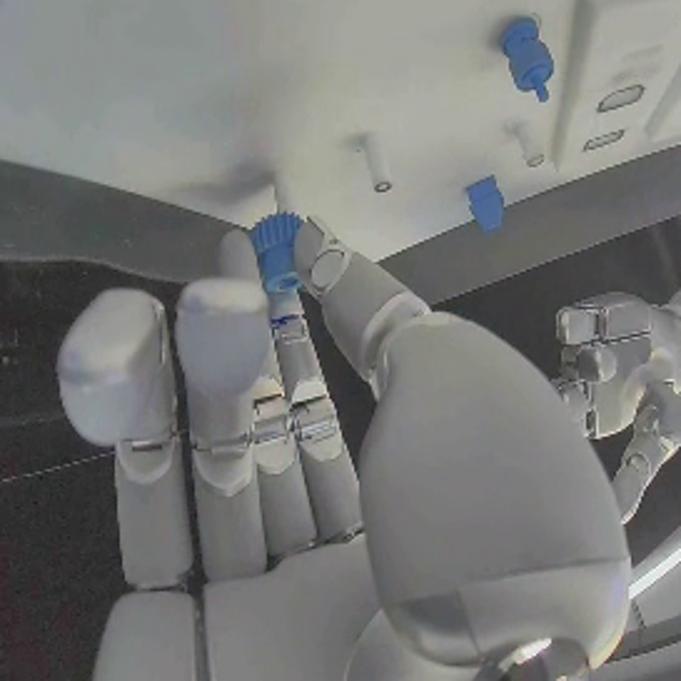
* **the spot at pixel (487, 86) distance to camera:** 10.8 cm
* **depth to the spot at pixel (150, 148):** 10.0 cm
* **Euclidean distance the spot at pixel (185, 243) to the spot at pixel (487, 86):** 15.9 cm
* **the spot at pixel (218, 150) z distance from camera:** 11.3 cm
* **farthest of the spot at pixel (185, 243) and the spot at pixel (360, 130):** the spot at pixel (185, 243)
